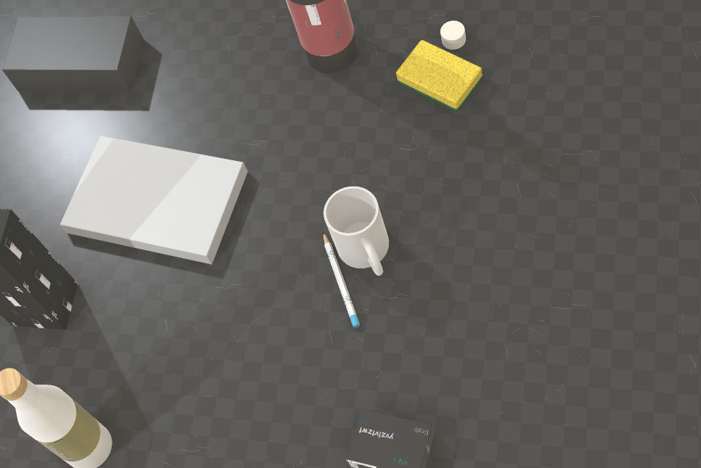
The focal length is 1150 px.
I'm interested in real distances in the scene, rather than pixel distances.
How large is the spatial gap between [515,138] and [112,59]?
0.570m

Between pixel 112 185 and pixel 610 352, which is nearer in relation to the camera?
pixel 610 352

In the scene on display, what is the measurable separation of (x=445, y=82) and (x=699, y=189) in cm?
35.6

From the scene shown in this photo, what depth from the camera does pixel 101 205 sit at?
1.527 meters

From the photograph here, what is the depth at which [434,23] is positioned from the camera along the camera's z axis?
5.260 feet

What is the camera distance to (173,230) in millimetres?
1489

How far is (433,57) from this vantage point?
1546 mm

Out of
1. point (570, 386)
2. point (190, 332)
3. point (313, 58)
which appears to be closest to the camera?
point (570, 386)

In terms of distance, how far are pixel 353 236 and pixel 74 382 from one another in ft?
1.321

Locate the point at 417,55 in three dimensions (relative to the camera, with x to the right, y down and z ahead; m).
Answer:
(0.091, -0.241, 1.552)

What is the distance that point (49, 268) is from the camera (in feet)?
4.677

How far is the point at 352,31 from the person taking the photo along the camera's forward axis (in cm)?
156.0

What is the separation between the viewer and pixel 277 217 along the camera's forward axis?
1502mm

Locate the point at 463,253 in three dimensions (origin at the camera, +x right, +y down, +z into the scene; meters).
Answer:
(0.141, 0.024, 1.432)

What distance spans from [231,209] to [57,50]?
362mm

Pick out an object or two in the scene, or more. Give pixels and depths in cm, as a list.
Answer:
- mug (354, 218): 146.1 cm
- bottle (56, 420): 126.0 cm

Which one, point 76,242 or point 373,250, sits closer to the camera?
point 373,250

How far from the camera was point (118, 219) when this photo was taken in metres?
1.511
